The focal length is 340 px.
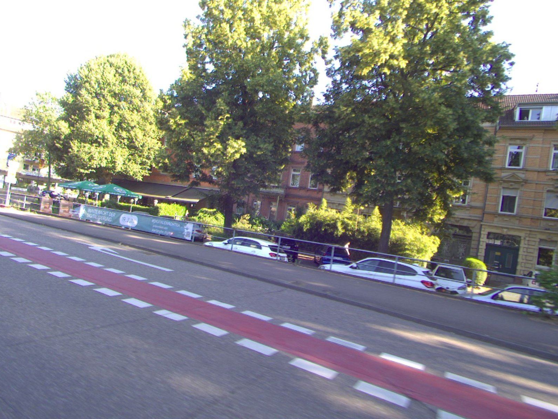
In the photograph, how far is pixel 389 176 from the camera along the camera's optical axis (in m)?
15.9

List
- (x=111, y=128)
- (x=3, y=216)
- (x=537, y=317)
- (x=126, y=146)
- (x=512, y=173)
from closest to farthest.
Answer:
(x=537, y=317) < (x=3, y=216) < (x=512, y=173) < (x=111, y=128) < (x=126, y=146)

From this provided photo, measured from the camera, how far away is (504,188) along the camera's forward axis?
28165mm

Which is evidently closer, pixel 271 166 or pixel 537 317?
pixel 537 317

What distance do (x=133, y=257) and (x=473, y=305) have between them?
30.3ft

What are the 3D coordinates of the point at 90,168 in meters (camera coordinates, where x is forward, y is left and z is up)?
(36.56, 20.54, 4.35)

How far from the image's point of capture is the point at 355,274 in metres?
13.0

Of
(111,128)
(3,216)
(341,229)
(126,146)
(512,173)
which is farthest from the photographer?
(126,146)

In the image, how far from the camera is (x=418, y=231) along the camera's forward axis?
24391 mm

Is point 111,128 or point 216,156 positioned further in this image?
point 111,128

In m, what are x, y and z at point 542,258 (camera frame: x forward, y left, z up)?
(27.53, -20.17, -3.62)

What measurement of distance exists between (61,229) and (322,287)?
11.5m

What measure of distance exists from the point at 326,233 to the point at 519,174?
15512mm

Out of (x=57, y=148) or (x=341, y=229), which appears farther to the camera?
(x=57, y=148)

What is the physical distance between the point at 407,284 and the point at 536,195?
21575mm

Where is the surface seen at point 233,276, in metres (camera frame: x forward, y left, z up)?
(9.04, 1.21, -1.70)

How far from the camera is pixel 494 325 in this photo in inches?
279

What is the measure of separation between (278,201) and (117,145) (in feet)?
64.8

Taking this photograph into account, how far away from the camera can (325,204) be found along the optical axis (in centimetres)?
2769

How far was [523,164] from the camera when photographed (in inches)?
1093

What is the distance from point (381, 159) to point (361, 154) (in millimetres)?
1425

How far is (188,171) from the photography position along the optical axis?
805 inches

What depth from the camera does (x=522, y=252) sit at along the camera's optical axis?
89.2 ft
